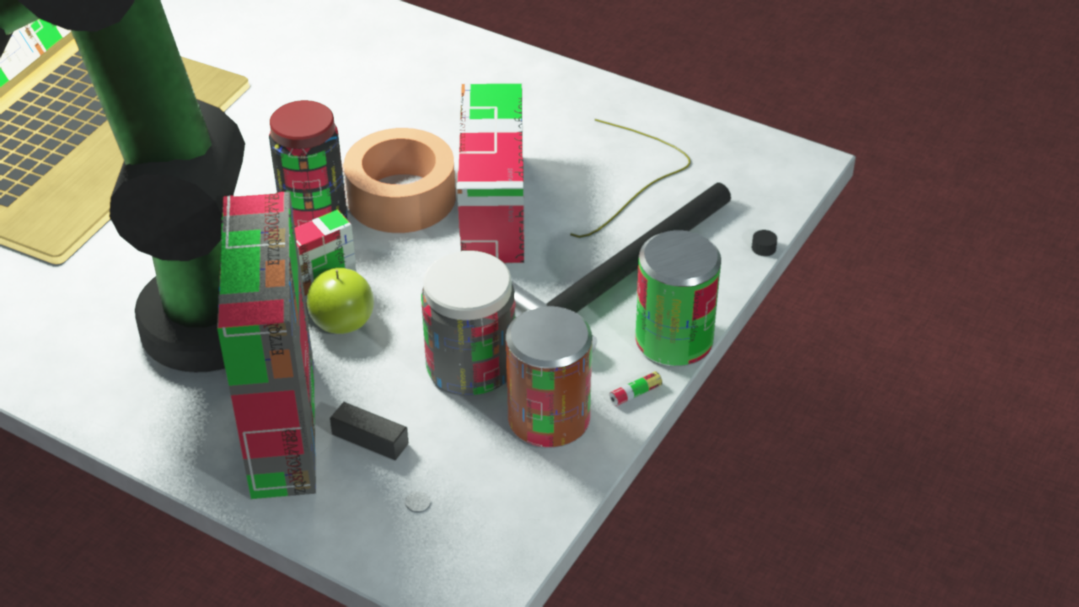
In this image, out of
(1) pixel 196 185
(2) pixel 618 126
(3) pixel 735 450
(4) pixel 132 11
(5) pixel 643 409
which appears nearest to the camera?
(4) pixel 132 11

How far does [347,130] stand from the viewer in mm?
1770

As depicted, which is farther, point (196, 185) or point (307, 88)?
point (307, 88)

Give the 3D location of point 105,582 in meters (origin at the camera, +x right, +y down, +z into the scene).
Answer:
(-0.633, 0.408, 2.368)

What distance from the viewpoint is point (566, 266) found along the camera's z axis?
63.34 inches

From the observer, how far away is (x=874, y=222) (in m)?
2.95

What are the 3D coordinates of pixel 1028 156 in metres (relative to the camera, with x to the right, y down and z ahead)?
(0.930, -0.280, 3.085)

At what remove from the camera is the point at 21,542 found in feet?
7.95

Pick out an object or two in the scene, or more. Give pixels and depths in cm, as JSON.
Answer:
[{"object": "box", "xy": [267, 344], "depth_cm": 126.9}, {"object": "cap", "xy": [764, 243], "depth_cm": 161.2}]

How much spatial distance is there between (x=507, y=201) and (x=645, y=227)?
0.17 m

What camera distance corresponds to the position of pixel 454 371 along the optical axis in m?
1.46

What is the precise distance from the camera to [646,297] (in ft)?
4.80

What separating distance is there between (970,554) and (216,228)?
143.3 centimetres

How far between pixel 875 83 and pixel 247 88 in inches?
69.32

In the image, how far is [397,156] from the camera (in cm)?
169.8

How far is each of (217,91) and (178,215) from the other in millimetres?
453

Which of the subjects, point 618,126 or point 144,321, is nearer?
point 144,321

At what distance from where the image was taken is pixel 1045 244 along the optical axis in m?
2.90
